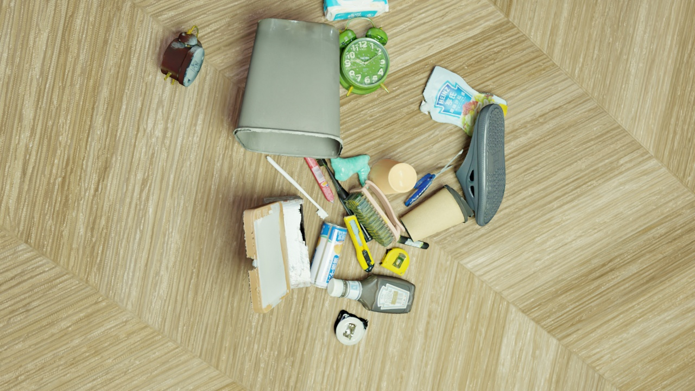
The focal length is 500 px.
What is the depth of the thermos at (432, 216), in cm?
107.8
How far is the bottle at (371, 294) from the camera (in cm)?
106.0
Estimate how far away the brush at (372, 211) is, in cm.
104.8
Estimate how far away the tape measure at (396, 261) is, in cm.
109.6
